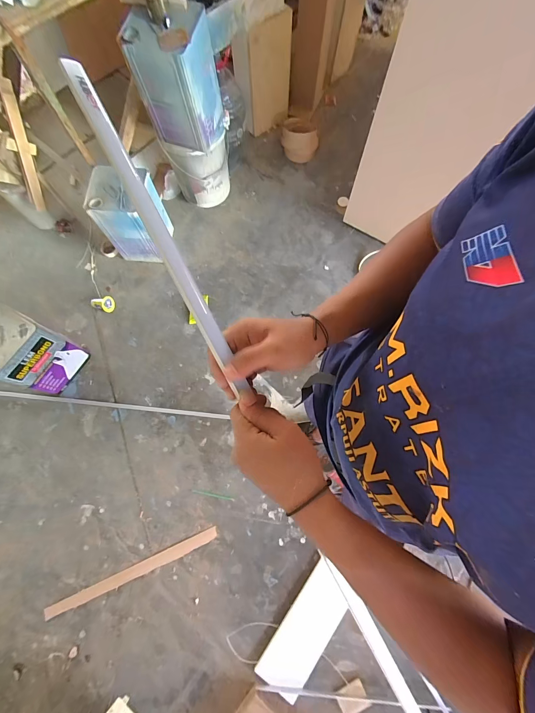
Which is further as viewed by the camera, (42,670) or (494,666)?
(42,670)

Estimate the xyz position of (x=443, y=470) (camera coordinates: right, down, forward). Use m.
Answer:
(0.133, 0.086, 0.220)

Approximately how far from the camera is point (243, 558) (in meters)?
1.148

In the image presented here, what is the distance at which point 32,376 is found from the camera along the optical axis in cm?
116.3

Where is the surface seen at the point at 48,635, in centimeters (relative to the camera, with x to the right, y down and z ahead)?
(-77.3, 98.7, 105.4)

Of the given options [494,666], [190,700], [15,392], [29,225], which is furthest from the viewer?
[29,225]

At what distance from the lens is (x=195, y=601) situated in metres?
1.104

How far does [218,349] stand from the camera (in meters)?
0.296

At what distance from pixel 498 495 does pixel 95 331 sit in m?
1.598

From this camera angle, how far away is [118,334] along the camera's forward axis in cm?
143.3

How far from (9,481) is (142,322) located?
2.753 ft

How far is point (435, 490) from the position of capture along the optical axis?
23.2 cm

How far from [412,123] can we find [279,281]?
2.547 feet

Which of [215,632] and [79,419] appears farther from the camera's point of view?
[79,419]

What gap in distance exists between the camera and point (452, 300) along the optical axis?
20.2cm

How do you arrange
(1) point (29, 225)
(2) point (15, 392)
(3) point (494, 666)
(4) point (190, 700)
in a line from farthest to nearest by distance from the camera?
(1) point (29, 225), (2) point (15, 392), (4) point (190, 700), (3) point (494, 666)

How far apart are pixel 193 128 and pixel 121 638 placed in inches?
75.91

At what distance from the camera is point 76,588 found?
1108 mm

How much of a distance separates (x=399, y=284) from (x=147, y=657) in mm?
1468

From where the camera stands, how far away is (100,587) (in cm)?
111.2

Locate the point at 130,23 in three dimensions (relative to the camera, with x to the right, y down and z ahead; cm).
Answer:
(-44.3, -108.6, 100.3)

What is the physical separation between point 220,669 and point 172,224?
6.279 ft

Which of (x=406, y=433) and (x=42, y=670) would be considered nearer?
(x=406, y=433)
